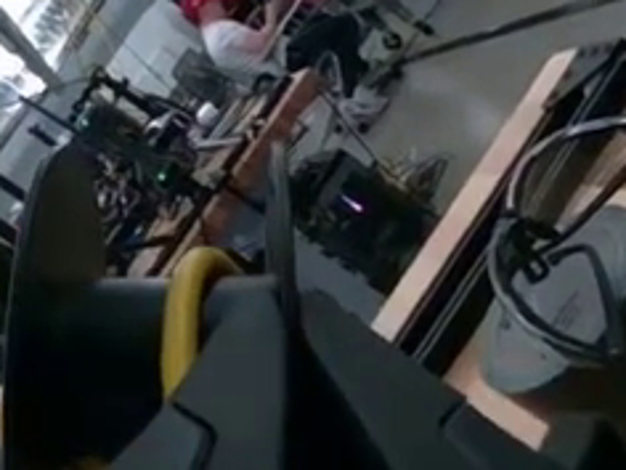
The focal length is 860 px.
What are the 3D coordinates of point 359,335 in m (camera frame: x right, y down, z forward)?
(0.004, 0.010, 0.090)

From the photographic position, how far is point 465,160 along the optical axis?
320.6cm

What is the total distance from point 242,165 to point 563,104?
1435mm

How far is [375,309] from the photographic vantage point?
2.338 metres

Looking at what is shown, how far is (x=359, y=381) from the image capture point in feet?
0.262

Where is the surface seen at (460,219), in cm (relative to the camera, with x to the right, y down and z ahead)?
(12.4, -1.5, 76.2)

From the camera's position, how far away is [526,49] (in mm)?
3383

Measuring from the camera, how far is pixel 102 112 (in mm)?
3511

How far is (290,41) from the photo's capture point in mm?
4304

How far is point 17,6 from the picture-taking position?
4.595 metres

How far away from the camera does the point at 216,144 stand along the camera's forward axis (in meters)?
2.441

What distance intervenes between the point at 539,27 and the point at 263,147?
5.769 ft

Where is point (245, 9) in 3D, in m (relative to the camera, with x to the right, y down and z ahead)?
(-0.390, -1.272, 4.778)

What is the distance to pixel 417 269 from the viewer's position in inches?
30.80

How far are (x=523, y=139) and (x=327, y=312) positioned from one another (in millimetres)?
661
